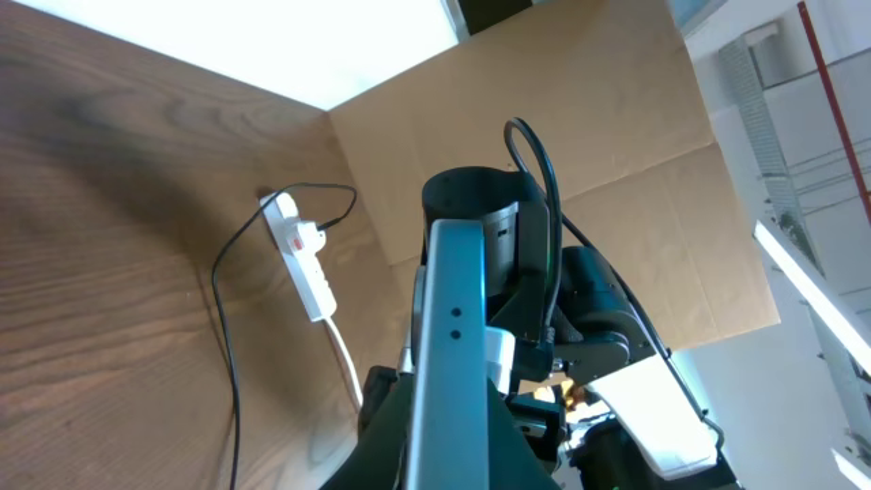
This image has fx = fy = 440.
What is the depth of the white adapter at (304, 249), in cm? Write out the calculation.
Real span ≈ 20.4 cm
Edge pixels: (280, 194), (333, 312)
Span in the image = sqrt((333 - 280)^2 + (312 - 194)^2) = 129 px
Distance = focal length * real span / span in the image = 440 * 20.4 / 129 = 69.6 cm
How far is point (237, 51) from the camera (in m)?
0.661
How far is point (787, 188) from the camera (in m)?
3.227
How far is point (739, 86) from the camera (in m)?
3.380
